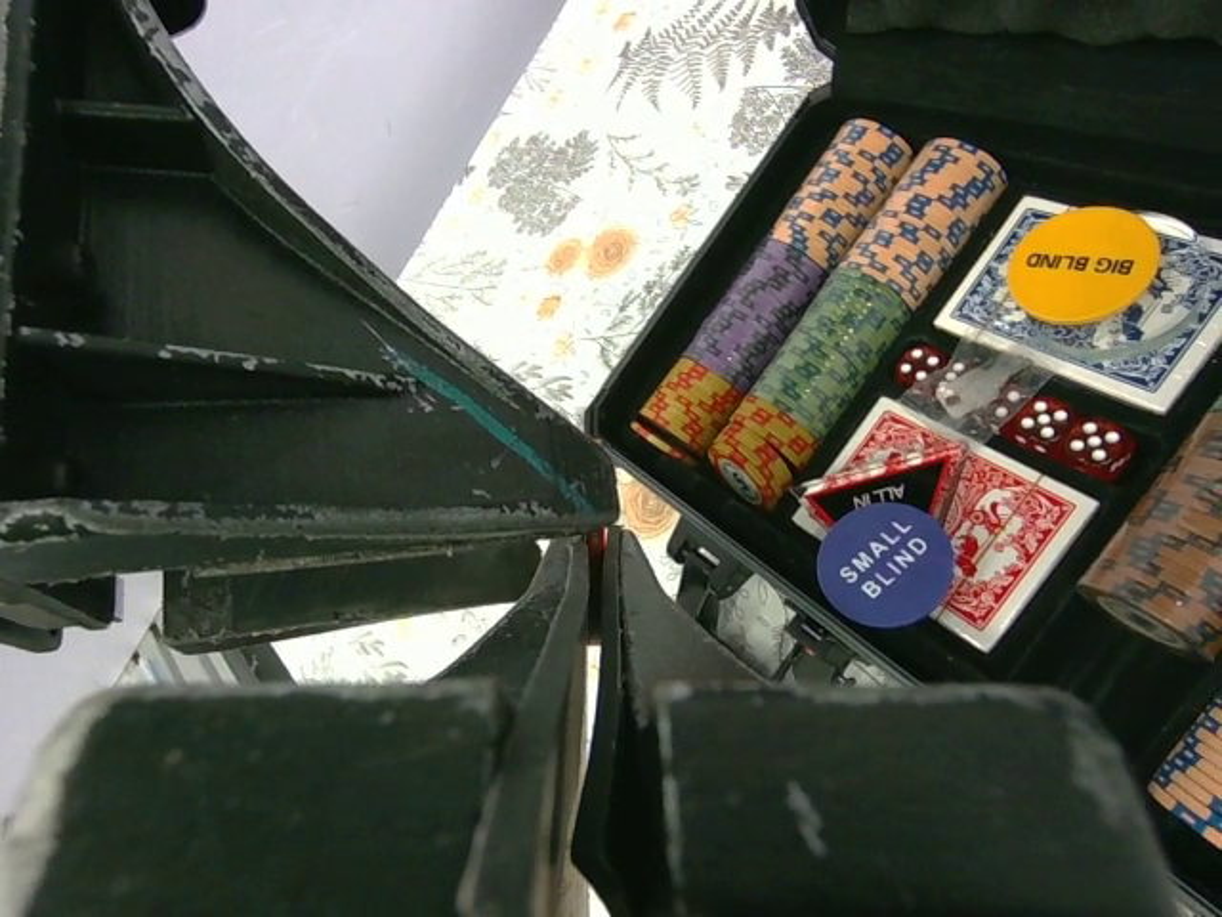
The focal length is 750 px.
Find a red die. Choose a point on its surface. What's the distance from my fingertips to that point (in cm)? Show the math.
Where the fingertips would meet: at (597, 549), depth ≈ 14.9 cm
Red die: at (1096, 447), depth ≈ 26.0 cm
Forward = object depth − fingertip depth = 26.0 − 14.9 = 11.1 cm
Right of the fingertips ≈ 17.4 cm
Down from the fingertips ≈ -2.2 cm
Straight-line distance = √(forward² + right² + down²) = √(11.1² + 17.4² + (-2.2)²) = 20.8 cm
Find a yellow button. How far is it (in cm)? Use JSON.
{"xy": [1083, 266], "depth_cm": 27.0}
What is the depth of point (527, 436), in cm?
11.8
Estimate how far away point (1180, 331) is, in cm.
25.5
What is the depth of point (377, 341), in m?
0.11
